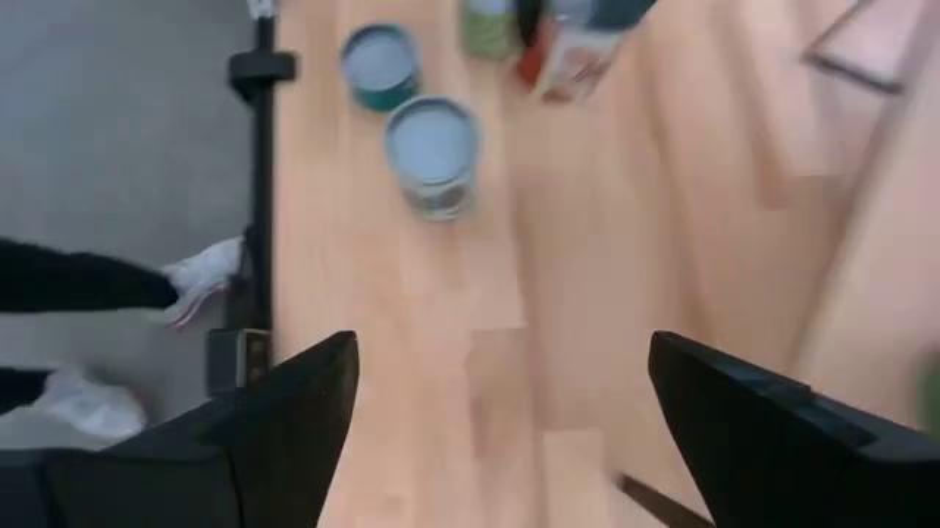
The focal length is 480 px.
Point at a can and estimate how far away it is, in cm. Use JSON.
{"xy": [379, 60], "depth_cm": 39.3}
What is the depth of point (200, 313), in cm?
120.1
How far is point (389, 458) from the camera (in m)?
0.350
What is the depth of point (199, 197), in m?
1.267
